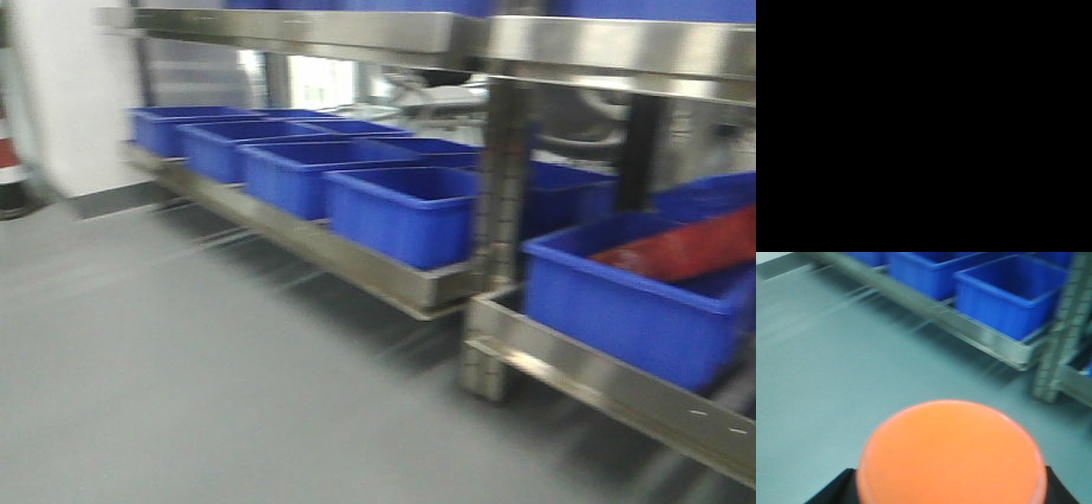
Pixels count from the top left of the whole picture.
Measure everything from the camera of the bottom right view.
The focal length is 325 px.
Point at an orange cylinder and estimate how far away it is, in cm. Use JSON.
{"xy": [951, 470], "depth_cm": 8.9}
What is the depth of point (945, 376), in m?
1.601
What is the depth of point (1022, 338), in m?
1.242
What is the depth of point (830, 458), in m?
1.277
